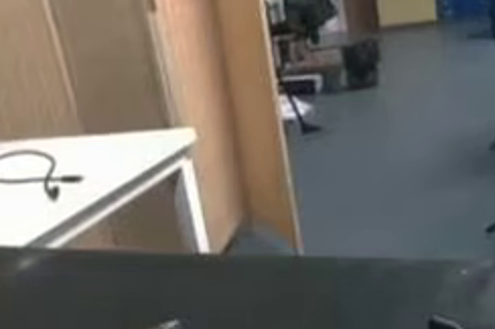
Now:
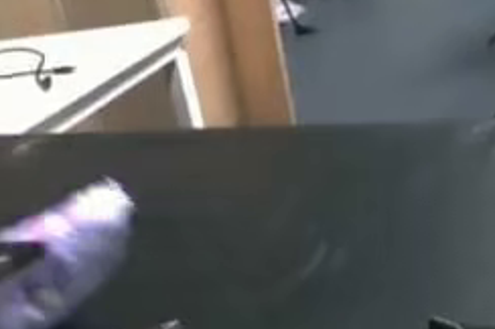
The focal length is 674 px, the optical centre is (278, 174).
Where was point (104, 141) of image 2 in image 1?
[107, 260]
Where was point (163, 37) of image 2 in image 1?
[169, 147]
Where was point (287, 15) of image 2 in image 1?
[293, 112]
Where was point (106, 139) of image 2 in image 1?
[109, 258]
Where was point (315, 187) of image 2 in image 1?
[307, 327]
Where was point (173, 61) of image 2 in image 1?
[178, 170]
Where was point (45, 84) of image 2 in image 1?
[53, 193]
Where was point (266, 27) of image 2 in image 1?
[272, 128]
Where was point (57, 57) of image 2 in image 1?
[67, 165]
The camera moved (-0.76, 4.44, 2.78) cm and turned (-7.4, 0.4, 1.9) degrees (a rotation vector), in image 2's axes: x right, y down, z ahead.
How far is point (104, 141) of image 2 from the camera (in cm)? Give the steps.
In image 1: (107, 260)
Lens distortion: small
Without the rotation = (107, 260) rotated by (7.4, -0.4, -1.9) degrees = (105, 178)
Shift in y = 178 - 141 = 37 px
Pixels from centre = 178 - 174 = 4 px
Depth = (focal length * move down - pixels from centre * move ahead) / shift = (674 * 4.44 - 4 * 2.78) / 37 = (2992.56 - 11.12) / 37 = 2981.44 / 37 = 80.6 cm
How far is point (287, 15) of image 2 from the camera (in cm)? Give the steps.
In image 1: (293, 112)
Lens distortion: small
Without the rotation = (293, 112) rotated by (7.4, -0.4, -1.9) degrees = (285, 22)
Shift in y = 22 - 15 = 7 px, too small to triangulate
Depth ≈ 436.2 cm
